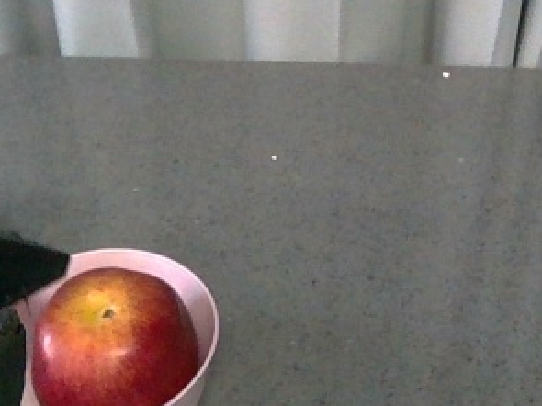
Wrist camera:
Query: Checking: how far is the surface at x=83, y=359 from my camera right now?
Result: 34 centimeters
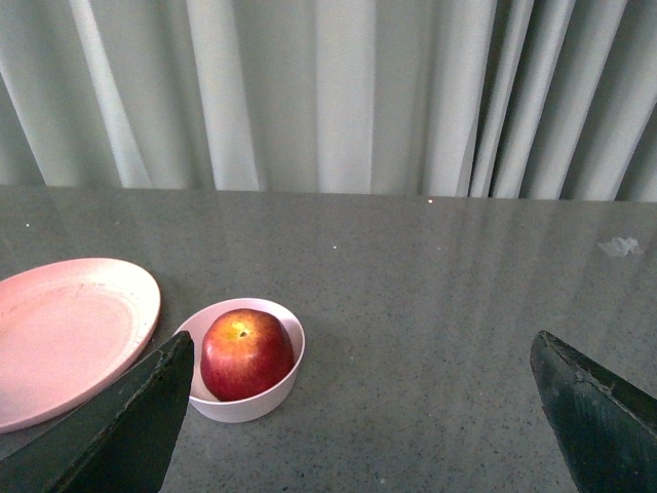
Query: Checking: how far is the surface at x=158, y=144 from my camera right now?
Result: 72 centimeters
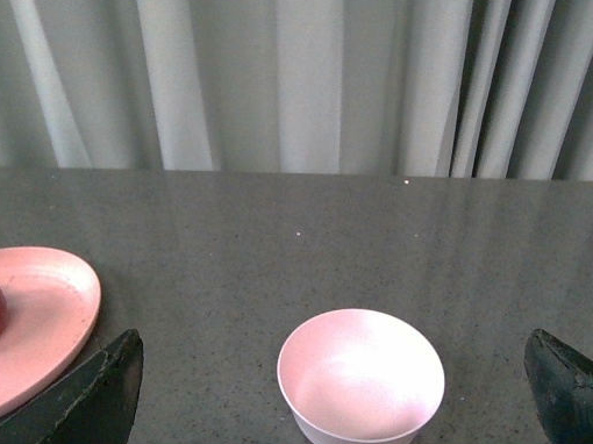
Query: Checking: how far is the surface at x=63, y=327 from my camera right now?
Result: 44 centimeters
